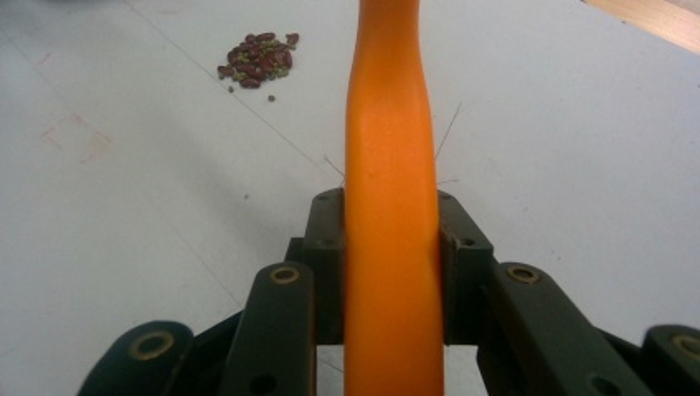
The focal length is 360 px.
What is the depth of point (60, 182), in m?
0.229
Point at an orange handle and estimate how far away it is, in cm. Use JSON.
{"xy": [392, 276], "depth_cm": 7.9}
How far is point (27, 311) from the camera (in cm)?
19.2
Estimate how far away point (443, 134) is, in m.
0.255
